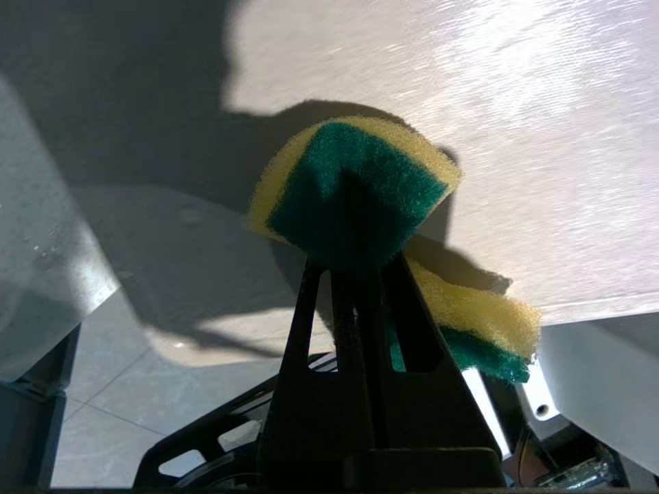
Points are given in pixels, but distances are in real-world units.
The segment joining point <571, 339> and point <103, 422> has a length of 1701mm.
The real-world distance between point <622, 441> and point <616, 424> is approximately 12mm.
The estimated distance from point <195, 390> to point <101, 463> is 499mm.
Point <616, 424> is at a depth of 286mm.
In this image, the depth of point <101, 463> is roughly 1652mm.
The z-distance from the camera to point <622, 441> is 286mm.
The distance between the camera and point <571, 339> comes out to 289mm.
